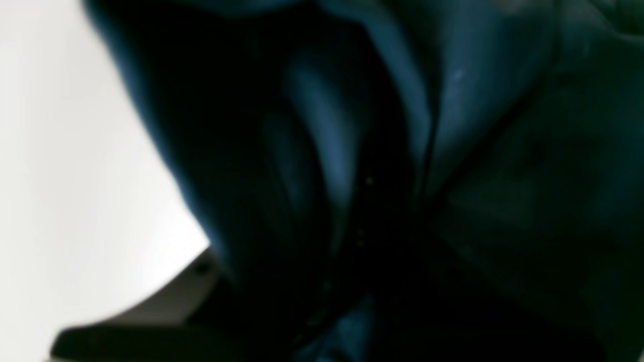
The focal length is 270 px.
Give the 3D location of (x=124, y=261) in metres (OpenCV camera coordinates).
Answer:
(-0.126, 0.048, 0.167)

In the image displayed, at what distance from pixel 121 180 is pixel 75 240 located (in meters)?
0.054

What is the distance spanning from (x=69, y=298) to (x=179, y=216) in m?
0.105

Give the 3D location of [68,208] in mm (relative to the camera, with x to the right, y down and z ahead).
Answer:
(-166, 16, 173)

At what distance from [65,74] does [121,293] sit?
0.463ft

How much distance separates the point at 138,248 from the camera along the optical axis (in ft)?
0.541

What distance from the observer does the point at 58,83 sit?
0.551 feet

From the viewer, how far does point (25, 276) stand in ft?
0.607

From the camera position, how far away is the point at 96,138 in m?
0.165

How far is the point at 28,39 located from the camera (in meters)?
0.171

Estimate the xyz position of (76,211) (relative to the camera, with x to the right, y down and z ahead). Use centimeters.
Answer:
(-16.0, 1.8, 17.2)

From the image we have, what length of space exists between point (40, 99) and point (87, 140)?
4.6 centimetres

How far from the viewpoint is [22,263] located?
18.5cm

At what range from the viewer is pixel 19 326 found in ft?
0.626

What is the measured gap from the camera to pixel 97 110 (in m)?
0.164

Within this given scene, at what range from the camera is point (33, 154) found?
0.175 metres

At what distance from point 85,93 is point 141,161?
0.188 feet

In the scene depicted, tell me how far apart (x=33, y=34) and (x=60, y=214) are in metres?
0.117
